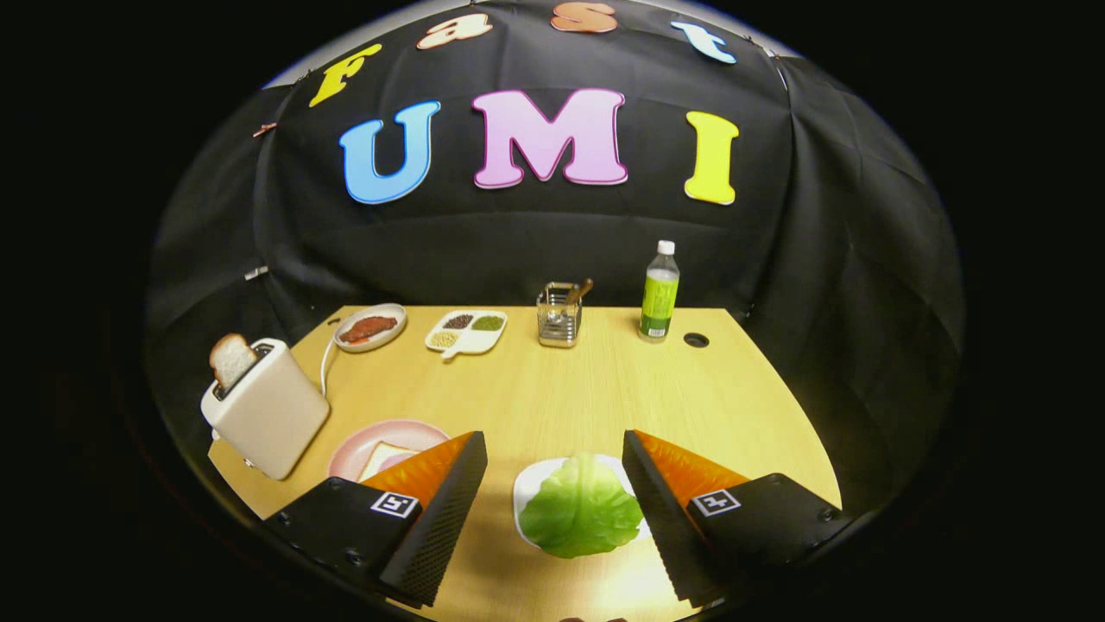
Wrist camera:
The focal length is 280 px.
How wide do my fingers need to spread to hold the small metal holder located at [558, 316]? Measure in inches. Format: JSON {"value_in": 3.2}
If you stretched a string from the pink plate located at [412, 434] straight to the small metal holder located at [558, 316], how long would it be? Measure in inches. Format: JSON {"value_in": 13.2}
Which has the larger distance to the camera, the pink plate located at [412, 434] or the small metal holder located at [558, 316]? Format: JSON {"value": "small metal holder"}
